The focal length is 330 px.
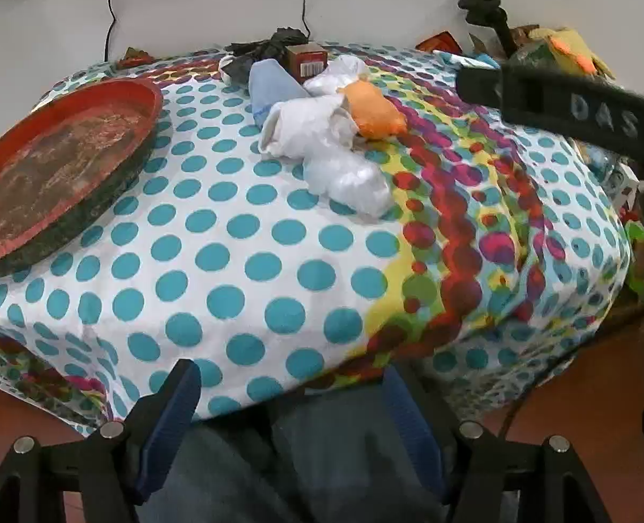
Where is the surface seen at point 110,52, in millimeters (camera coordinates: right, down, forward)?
(-382, -402, 425)

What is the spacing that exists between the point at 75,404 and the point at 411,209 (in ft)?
1.605

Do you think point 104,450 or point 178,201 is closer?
point 104,450

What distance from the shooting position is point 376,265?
0.220 meters

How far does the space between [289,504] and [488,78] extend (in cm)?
30.1

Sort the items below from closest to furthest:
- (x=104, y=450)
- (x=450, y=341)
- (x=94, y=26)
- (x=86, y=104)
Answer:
(x=104, y=450) < (x=450, y=341) < (x=86, y=104) < (x=94, y=26)

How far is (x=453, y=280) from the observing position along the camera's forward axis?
0.219 m

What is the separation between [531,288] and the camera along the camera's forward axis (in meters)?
0.220

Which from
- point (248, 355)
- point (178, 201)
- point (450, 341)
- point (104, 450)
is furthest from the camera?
point (178, 201)

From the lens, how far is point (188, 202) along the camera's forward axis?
245 millimetres

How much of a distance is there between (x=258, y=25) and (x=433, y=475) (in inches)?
24.49

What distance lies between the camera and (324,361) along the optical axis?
0.666 ft

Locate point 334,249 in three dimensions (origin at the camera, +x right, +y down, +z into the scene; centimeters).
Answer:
(0.9, -0.8, 22.5)

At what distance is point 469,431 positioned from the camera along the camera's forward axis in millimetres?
72

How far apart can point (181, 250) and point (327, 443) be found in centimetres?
18.1

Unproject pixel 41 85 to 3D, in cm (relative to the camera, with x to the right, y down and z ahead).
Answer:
(-56.8, -38.2, 41.7)

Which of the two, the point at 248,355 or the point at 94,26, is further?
the point at 94,26

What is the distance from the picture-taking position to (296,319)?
0.195m

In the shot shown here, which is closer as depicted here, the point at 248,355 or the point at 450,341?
the point at 248,355

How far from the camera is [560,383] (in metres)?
0.759

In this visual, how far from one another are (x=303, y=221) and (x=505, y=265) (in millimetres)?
161

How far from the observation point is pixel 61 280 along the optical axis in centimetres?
19.3

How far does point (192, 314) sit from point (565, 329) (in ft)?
1.162
